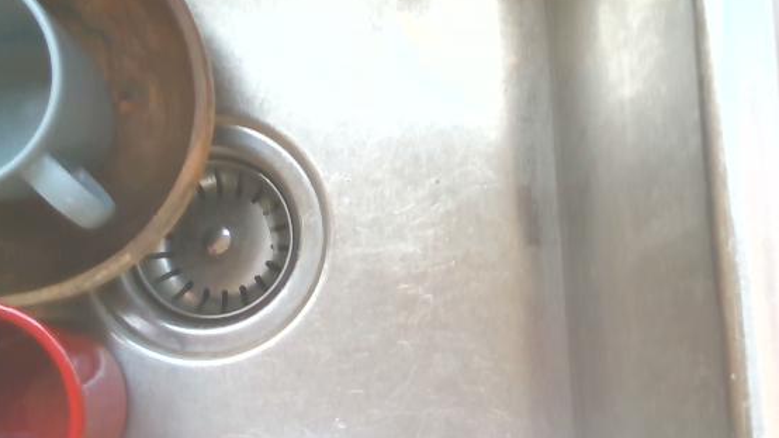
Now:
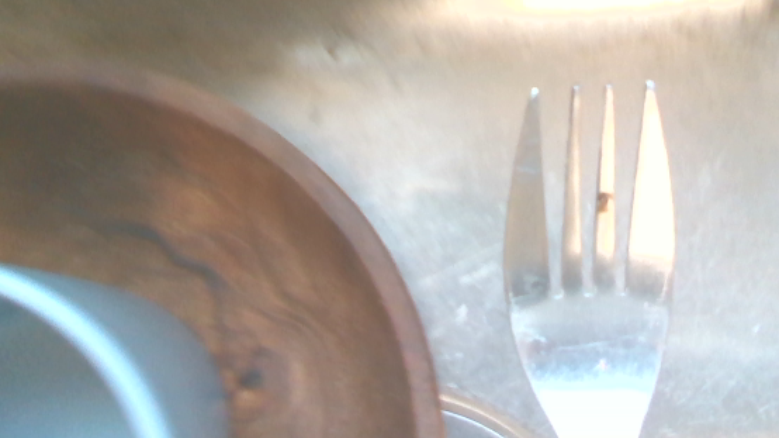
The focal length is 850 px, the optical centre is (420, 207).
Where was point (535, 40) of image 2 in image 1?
out of view
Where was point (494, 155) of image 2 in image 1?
out of view
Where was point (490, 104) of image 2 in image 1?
out of view
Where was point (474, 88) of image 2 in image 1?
out of view
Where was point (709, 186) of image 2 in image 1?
out of view
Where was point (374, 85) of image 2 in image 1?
out of view
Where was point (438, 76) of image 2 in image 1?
out of view
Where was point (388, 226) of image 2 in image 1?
[211, 16]
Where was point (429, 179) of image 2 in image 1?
out of view
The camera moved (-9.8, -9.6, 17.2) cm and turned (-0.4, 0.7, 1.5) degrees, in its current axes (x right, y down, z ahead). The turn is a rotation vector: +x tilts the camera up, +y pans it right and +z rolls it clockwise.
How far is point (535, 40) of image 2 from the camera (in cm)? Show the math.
Match in image 1: out of view, so can't triangulate
Depth by eye: about 23.4 cm
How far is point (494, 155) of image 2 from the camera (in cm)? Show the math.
Match in image 1: out of view, so can't triangulate
Depth by eye: about 23.4 cm
